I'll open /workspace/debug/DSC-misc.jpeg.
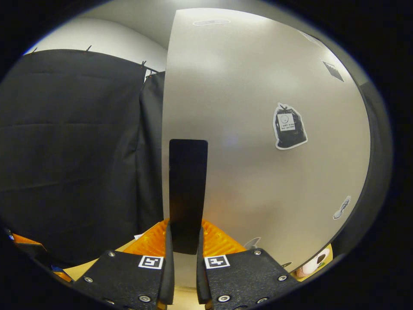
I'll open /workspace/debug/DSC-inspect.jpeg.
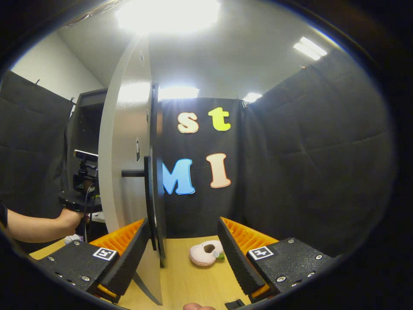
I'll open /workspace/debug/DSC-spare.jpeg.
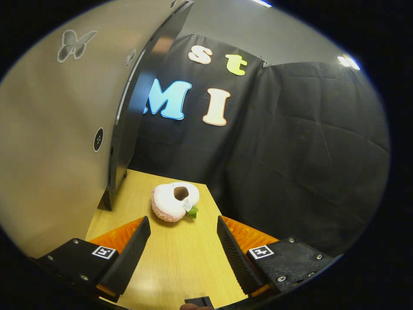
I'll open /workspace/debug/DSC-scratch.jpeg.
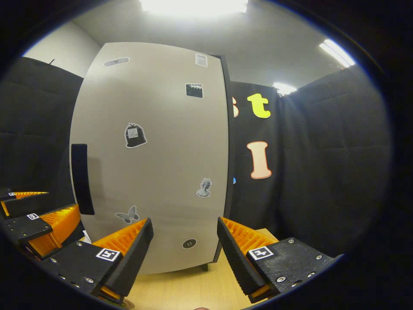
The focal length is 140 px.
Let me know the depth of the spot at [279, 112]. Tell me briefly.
Approximately 1.146 m.

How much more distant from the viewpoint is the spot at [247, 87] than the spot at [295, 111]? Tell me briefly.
Roughly 0.221 m.

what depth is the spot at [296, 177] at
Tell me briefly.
Roughly 0.873 m from the viewpoint.

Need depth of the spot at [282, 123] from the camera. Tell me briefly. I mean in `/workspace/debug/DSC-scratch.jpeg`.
Roughly 1.099 m from the viewpoint.

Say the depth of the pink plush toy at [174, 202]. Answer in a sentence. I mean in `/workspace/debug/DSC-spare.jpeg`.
The camera is 0.358 m from the pink plush toy at [174, 202].

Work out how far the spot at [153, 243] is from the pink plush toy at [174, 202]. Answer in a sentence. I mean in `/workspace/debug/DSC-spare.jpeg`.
I get 0.146 m.

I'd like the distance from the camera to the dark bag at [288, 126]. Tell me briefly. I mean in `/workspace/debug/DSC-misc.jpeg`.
Around 0.129 m.

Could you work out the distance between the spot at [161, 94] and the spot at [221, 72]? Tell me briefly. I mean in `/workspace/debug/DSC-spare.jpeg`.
About 0.530 m.

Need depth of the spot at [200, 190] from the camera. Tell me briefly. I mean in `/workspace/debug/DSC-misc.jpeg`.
Roughly 0.111 m from the viewpoint.

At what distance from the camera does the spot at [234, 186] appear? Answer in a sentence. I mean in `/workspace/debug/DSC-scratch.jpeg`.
I'd estimate 0.912 m.

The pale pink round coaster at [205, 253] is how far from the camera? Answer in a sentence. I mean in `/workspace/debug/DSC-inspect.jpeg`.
I'd say 0.447 m.

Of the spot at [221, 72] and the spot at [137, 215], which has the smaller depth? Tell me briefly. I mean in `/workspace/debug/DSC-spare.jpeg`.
Should be the spot at [137, 215].

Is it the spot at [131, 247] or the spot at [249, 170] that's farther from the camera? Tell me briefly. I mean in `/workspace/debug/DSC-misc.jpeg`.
The spot at [249, 170].

